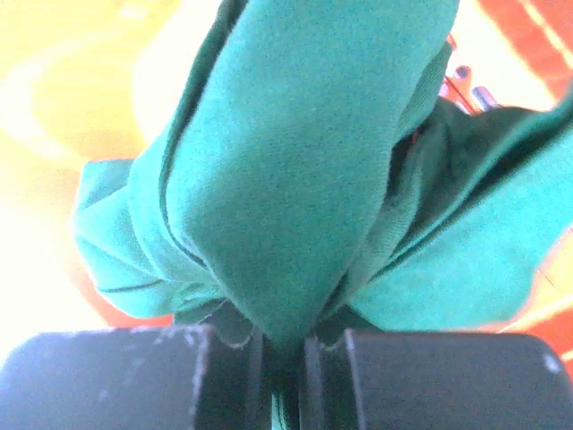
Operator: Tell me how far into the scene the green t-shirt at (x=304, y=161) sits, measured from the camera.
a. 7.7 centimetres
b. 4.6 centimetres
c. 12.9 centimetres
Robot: a. 7.7 centimetres
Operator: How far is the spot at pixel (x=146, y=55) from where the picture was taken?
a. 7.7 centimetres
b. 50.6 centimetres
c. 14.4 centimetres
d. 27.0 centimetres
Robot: d. 27.0 centimetres
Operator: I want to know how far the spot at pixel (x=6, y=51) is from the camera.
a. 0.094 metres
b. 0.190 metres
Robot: b. 0.190 metres
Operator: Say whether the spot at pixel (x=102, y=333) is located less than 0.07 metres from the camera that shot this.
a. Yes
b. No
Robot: a. Yes
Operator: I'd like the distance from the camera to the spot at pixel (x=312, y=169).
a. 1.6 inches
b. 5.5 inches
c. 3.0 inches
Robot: c. 3.0 inches
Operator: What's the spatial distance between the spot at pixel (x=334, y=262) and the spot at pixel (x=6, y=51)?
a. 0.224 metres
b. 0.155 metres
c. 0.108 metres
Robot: a. 0.224 metres
